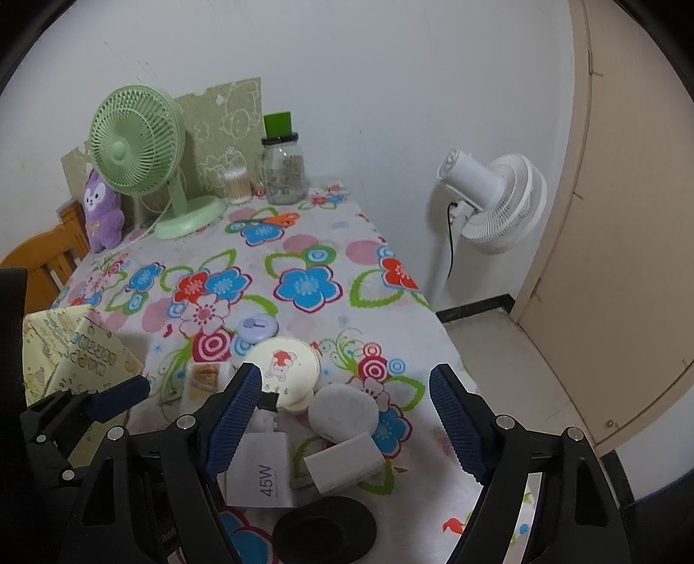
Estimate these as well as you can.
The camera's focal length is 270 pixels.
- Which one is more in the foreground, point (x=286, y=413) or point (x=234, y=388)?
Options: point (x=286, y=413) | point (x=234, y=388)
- point (x=234, y=388)
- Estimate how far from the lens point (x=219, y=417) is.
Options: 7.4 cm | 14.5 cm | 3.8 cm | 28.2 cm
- 7.4 cm
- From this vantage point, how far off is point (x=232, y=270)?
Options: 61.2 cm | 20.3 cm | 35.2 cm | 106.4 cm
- 35.2 cm
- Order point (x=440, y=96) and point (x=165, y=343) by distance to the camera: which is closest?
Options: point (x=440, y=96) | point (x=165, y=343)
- point (x=165, y=343)
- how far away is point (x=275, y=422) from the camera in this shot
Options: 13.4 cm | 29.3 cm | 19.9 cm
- 19.9 cm
